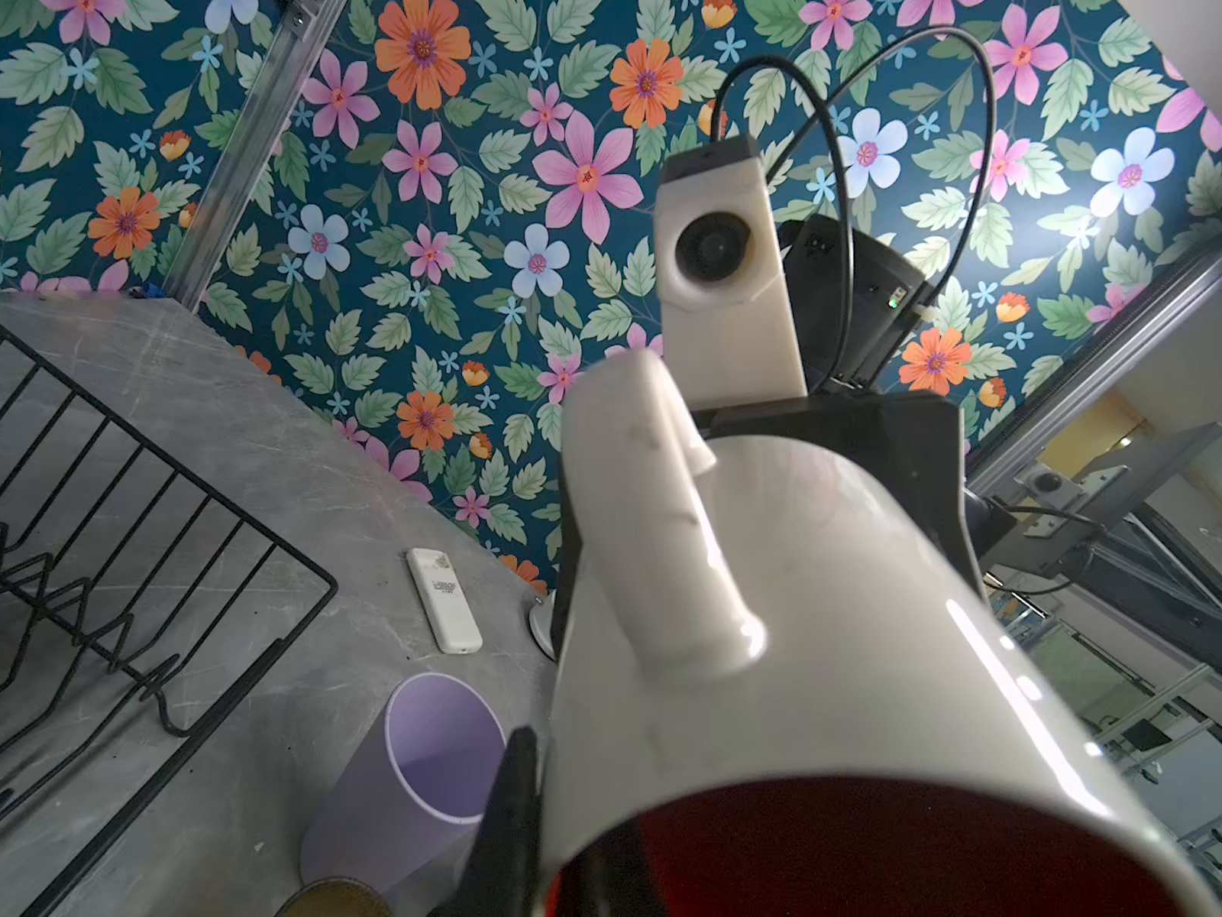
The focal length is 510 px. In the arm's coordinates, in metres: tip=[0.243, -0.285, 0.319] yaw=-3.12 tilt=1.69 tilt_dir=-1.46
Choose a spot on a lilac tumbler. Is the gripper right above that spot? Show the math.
Lilac tumbler: at (415, 743)
Where the gripper would land: (556, 760)
Offset right in the image: about 0.039 m (as if seen from straight overhead; perspective puts the point's pixel left of the landing spot)
Offset up in the image: about 0.203 m
Image right, in the arm's axes = (cos(yaw), sin(yaw)) = (cos(-3.12), sin(-3.12)) = (-1.000, -0.022)
Image up, in the arm's axes = (-sin(yaw), cos(yaw)) = (0.022, -1.000)
Move = offset right * image right + offset up * image up = 0.039 * (-1.000, -0.022) + 0.203 * (0.022, -1.000) = (-0.035, -0.204) m
New position = tip + move = (0.243, -0.285) + (-0.035, -0.204) = (0.208, -0.489) m
Length of the move = sqrt((-0.035)^2 + (-0.204)^2) = 0.207 m
Lined up (within 0.02 m)? 0.207 >= 0.02, so no
